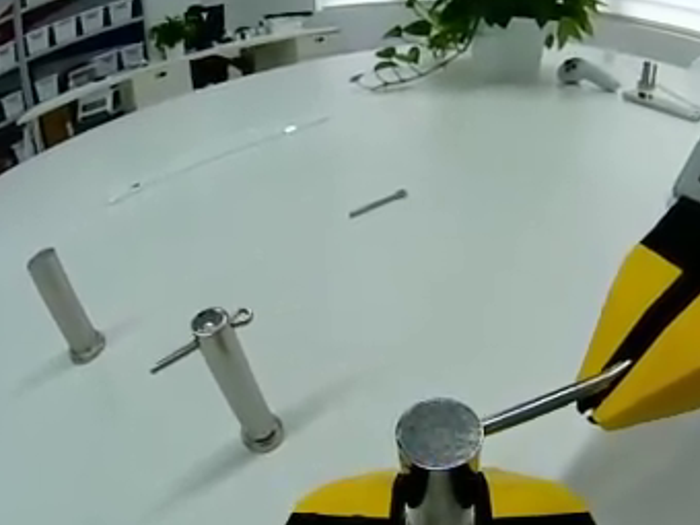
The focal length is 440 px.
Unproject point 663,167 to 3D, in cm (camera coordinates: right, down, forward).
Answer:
(32.3, -10.6, 36.4)

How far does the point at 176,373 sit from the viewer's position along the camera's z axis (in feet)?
0.671

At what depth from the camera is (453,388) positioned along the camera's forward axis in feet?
0.583

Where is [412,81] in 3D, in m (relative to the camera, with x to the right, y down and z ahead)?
(0.105, -0.336, 0.753)

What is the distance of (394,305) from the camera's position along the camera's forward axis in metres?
0.229

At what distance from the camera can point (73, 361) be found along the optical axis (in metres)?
0.219

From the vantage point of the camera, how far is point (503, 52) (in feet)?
2.235

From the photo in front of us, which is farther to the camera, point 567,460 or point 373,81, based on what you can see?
point 373,81

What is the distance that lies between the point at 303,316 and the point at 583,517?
0.587 feet

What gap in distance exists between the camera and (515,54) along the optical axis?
0.680 m

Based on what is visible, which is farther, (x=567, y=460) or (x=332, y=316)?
(x=332, y=316)

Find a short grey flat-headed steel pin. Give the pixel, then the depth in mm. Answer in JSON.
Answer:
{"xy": [439, 462], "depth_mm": 85}

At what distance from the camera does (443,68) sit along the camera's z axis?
0.854 meters

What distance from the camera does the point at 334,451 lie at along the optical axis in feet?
0.522

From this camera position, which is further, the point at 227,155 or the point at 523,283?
the point at 227,155

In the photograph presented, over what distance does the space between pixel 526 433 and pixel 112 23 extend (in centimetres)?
529.6

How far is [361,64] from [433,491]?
41.94 inches

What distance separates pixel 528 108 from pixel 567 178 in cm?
26.6
